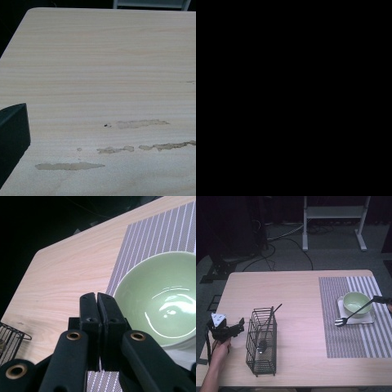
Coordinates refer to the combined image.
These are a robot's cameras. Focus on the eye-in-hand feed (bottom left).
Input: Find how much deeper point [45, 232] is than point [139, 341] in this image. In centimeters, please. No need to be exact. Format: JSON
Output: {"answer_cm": 141}
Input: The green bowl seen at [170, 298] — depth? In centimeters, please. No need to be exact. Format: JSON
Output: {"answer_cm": 26}
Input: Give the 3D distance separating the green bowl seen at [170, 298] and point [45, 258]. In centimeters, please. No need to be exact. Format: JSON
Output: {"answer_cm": 54}
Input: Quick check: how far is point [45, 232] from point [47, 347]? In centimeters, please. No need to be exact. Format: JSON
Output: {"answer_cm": 130}
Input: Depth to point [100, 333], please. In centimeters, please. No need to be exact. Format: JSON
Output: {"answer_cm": 8}
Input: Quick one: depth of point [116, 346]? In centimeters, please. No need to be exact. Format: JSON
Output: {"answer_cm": 8}
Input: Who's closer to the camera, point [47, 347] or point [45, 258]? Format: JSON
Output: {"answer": "point [47, 347]"}
